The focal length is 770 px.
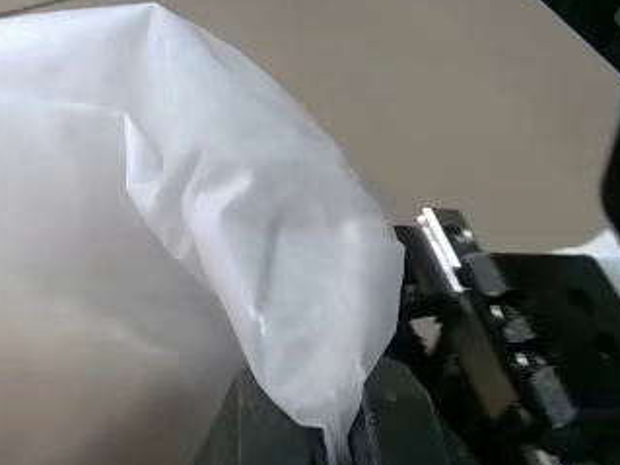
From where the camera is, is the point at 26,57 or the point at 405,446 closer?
the point at 405,446

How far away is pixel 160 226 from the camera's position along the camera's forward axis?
0.291 feet

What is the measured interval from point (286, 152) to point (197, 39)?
0.021 meters

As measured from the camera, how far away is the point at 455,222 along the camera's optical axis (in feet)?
0.508

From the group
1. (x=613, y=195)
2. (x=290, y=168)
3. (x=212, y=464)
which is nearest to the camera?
(x=212, y=464)

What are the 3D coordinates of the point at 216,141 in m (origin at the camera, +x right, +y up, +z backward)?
(-0.011, 0.011, -0.092)

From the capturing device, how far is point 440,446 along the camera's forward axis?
69 millimetres

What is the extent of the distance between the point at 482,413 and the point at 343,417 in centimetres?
6.7

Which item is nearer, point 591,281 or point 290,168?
point 290,168

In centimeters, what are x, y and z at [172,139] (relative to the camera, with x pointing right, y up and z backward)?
(-1.7, 1.1, -9.2)

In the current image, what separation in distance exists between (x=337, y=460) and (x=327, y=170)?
39 millimetres

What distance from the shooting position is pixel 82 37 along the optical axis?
10.1cm

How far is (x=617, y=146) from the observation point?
4.89 inches

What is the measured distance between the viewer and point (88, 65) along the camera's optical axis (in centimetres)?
10.0

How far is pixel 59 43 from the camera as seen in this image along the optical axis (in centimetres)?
10.1

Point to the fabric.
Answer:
(10,224)

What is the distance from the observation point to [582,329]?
0.140 meters
